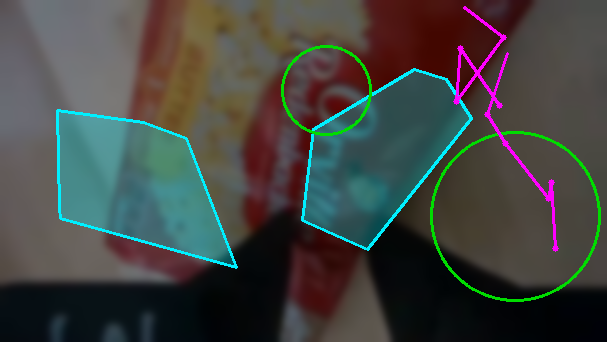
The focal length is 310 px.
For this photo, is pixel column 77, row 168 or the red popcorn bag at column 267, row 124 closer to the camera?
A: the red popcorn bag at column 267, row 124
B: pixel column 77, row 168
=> A
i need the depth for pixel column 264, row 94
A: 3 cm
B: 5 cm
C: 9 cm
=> C
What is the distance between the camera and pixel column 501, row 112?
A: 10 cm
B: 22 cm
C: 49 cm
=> A
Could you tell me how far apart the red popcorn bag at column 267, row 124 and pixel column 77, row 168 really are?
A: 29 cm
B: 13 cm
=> B
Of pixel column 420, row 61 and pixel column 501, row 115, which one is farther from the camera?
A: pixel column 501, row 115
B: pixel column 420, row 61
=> A
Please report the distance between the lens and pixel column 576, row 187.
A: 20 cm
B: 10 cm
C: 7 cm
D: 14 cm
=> B
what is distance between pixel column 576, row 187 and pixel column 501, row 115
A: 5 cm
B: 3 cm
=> B
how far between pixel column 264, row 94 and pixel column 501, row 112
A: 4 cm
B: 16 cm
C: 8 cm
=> C
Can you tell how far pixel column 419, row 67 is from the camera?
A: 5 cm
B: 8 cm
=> B
